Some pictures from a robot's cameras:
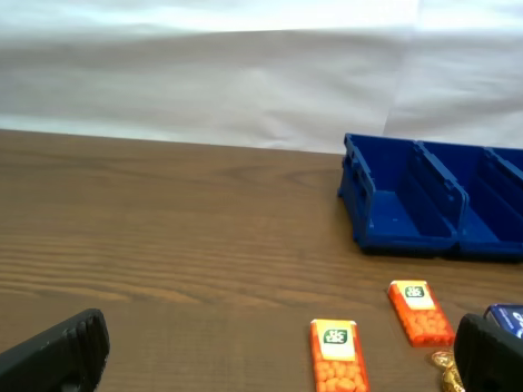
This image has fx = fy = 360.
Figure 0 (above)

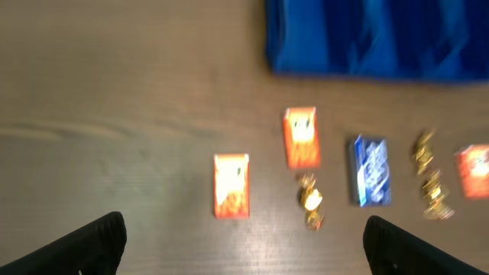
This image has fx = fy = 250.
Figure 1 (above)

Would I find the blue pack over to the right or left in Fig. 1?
right
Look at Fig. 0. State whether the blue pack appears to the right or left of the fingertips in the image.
right
